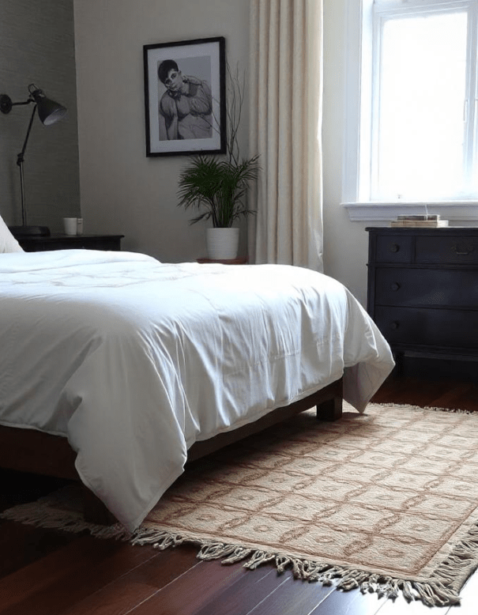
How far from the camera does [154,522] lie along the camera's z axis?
217cm

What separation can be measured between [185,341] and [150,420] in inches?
11.3

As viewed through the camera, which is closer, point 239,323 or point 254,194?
point 239,323

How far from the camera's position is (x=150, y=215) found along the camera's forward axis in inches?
213

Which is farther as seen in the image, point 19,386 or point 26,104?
point 26,104

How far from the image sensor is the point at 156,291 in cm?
242

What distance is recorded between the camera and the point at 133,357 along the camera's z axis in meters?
2.03

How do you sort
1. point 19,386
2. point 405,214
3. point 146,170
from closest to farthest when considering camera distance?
point 19,386 → point 405,214 → point 146,170

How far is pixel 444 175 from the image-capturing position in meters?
4.62

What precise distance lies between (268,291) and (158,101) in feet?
9.39

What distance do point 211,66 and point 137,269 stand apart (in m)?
2.34

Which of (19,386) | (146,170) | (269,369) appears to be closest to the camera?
(19,386)

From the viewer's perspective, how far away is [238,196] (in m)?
4.94

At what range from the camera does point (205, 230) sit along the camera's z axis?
17.2 ft

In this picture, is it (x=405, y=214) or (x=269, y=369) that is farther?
(x=405, y=214)

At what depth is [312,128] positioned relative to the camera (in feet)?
15.3

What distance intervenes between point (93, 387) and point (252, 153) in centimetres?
314

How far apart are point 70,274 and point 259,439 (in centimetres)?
87

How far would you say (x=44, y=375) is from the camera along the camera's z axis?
212cm

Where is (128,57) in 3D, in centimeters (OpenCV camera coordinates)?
(-69, -156, 537)

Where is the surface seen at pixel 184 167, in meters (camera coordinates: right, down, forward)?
(-0.33, -0.86, 5.25)

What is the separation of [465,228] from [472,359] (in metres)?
0.63

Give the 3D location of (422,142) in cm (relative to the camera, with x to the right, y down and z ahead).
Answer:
(101, -91, 468)
